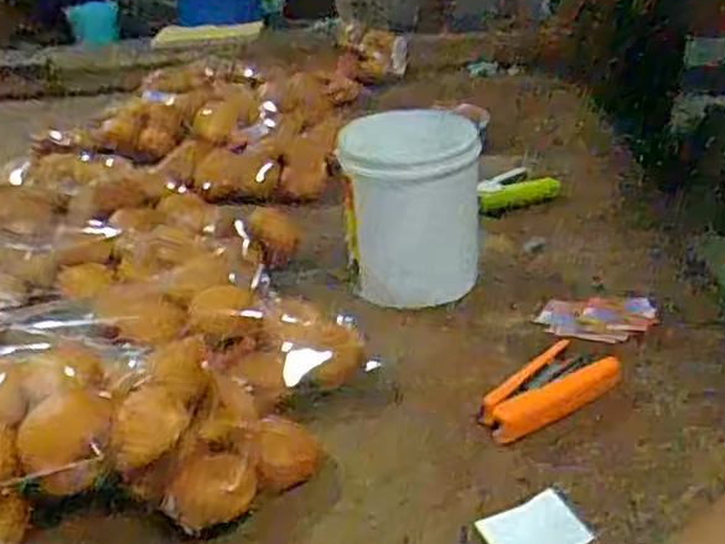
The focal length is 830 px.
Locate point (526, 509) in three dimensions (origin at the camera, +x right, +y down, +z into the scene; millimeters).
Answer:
(91, 132, 455)

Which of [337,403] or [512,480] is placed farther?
[337,403]

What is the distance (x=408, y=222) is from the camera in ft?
2.033

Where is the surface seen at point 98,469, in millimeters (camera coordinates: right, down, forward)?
(-140, 105, 444)

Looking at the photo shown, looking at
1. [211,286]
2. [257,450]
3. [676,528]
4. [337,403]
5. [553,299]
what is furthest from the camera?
[553,299]

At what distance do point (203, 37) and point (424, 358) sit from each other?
0.888m

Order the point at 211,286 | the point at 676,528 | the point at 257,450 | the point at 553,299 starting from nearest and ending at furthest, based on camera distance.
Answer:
the point at 676,528, the point at 257,450, the point at 211,286, the point at 553,299

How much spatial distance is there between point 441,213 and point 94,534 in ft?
1.066

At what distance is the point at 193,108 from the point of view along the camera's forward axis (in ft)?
3.152

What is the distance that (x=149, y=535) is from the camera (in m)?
0.433

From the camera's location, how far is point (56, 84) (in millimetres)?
1327

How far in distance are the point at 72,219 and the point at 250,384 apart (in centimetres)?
30.3

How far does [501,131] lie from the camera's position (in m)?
1.265

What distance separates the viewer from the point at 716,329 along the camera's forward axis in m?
0.593

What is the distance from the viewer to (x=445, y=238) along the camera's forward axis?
0.624 metres

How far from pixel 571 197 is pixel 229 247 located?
338 mm

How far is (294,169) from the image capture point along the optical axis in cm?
87.0

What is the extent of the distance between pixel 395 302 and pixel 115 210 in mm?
285

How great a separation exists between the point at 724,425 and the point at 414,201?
25.9 centimetres

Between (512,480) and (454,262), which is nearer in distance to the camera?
(512,480)

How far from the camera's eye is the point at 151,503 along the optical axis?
44.9 centimetres

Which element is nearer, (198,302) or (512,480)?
(512,480)

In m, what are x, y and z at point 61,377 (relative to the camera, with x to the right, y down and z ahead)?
(-0.169, 0.059, 0.468)
